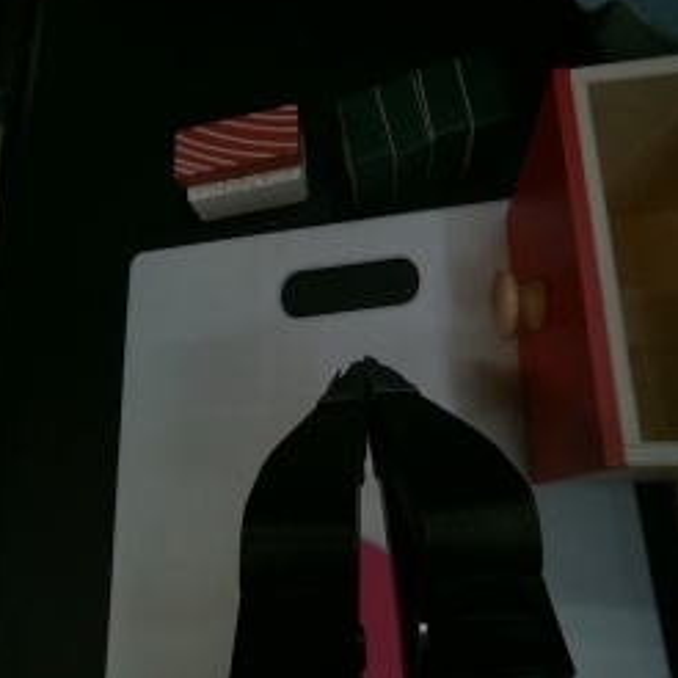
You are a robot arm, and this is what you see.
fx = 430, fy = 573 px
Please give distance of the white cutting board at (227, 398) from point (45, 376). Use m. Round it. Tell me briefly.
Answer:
About 0.11 m, straight-line.
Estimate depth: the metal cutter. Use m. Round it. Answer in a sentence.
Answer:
No metal cutter in view, so I can't say.
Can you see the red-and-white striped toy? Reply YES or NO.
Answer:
YES.
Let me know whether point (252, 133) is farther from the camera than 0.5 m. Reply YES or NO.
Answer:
NO.
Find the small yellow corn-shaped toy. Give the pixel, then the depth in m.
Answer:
I can't answer that: there isn't a small yellow corn-shaped toy in the photo.
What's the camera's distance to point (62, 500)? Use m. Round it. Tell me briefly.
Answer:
Around 0.22 m.
